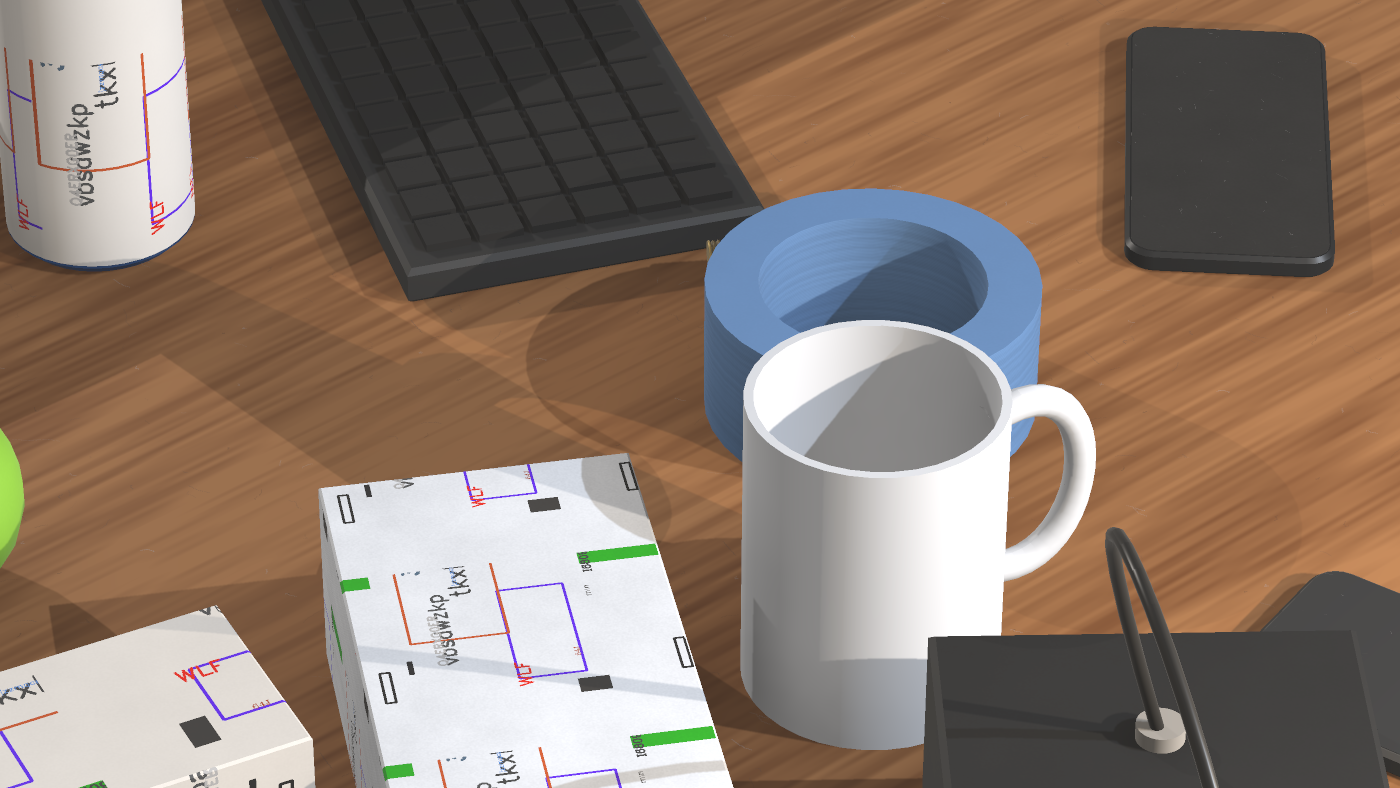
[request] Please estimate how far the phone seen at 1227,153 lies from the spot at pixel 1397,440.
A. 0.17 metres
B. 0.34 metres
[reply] A
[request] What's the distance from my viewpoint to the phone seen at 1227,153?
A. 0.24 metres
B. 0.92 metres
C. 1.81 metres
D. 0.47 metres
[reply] C
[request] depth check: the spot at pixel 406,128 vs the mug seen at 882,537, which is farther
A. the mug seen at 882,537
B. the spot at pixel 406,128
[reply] B
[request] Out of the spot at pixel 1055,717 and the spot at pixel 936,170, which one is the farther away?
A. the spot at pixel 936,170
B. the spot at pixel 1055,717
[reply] A
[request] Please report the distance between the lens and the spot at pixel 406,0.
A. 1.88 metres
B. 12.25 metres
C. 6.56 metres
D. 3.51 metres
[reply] A
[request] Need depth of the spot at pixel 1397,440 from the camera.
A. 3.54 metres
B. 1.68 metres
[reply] B
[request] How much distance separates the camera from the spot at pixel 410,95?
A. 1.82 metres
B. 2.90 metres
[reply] A
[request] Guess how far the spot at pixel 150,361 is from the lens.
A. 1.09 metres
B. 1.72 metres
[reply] B
